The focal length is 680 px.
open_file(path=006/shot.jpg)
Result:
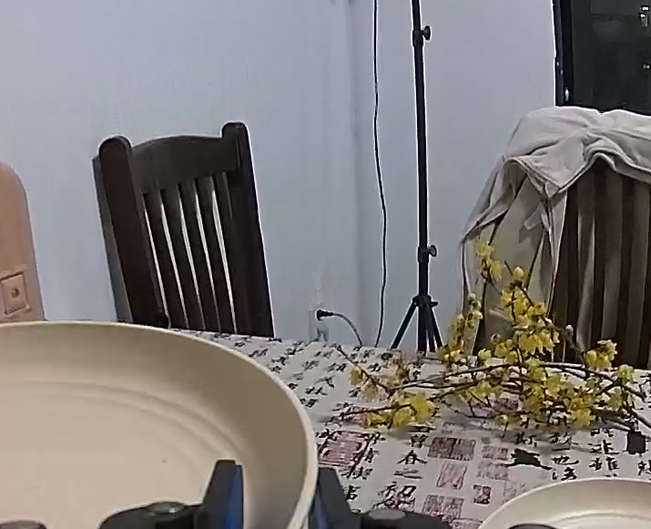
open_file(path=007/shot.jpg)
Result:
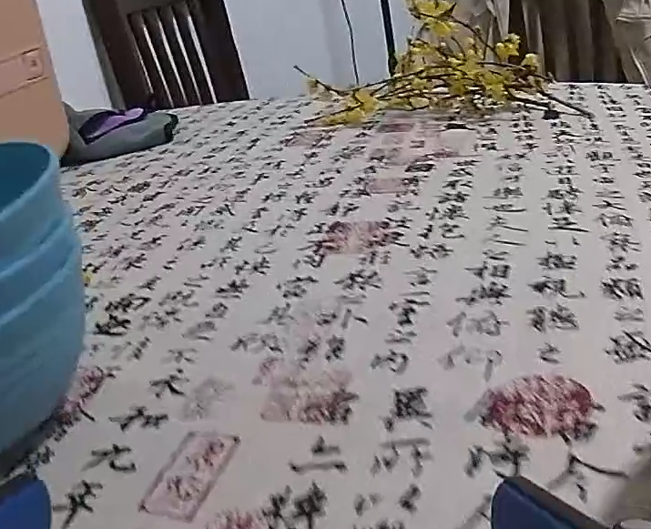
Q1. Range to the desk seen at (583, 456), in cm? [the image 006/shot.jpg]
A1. around 49 centimetres

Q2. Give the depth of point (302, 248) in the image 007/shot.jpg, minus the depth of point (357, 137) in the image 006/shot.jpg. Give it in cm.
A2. -152 centimetres

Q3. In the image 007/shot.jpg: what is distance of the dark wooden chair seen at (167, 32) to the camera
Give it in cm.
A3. around 119 centimetres

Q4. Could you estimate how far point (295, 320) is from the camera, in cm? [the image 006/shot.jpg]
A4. around 164 centimetres

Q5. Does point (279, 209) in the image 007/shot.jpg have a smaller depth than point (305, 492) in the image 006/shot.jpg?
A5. no

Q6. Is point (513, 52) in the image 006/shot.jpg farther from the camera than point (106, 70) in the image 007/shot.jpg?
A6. yes

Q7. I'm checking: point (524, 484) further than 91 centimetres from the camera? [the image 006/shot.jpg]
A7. no

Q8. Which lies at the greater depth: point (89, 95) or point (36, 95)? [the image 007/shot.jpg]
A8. point (89, 95)

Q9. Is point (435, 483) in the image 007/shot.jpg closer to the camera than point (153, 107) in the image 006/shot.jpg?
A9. yes

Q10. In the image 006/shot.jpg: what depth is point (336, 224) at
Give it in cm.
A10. around 188 centimetres

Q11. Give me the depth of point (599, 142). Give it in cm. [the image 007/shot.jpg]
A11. around 56 centimetres

